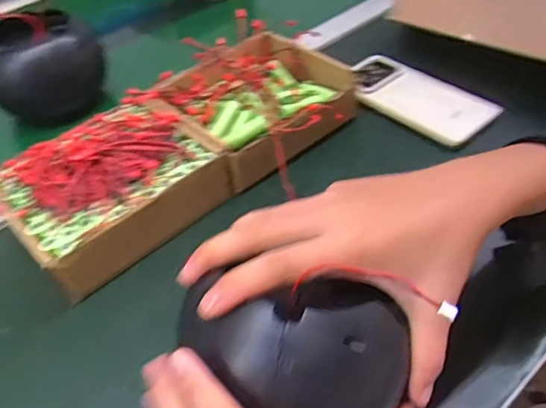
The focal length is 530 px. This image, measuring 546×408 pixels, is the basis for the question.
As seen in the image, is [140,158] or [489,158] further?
[140,158]

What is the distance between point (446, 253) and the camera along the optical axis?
278mm

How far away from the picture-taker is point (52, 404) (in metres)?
0.381

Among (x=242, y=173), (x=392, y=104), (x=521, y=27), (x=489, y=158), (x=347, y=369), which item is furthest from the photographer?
(x=521, y=27)

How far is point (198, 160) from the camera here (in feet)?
1.487

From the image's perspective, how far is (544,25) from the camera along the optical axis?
2.116 ft

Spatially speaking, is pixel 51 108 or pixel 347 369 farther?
pixel 51 108

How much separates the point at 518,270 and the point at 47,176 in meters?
0.358

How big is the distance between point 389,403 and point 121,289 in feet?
0.799

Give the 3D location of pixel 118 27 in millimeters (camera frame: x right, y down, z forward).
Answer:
(-309, -356, 1068)

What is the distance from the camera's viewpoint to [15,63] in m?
0.564

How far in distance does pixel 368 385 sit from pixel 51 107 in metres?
0.484

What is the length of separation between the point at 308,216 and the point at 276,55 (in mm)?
341

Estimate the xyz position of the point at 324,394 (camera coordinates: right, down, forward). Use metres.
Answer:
(0.026, 0.096, 0.267)

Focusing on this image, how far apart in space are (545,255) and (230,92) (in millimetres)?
316

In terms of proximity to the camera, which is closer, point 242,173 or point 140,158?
point 140,158

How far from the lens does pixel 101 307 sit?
0.424 meters

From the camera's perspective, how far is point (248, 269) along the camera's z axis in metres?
0.262

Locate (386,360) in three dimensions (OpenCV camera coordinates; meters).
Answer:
(0.059, 0.082, 0.276)

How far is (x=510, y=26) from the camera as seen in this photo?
663mm

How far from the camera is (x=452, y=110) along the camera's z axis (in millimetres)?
537

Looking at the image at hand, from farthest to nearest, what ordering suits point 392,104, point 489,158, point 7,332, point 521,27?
point 521,27
point 392,104
point 7,332
point 489,158

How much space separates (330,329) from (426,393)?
0.236 feet
